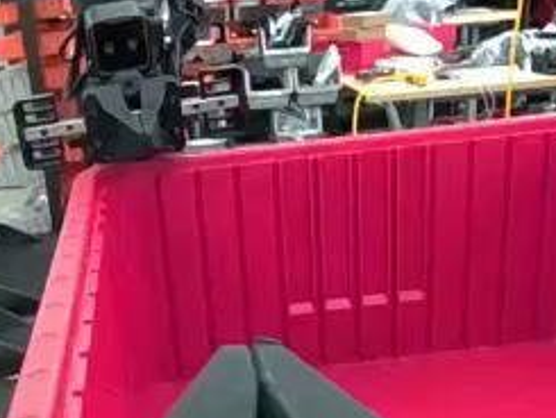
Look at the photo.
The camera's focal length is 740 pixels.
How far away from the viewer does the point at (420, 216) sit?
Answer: 0.570 meters
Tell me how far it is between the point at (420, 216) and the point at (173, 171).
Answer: 0.190 meters
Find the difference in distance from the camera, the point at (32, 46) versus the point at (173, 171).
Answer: 2.114 meters
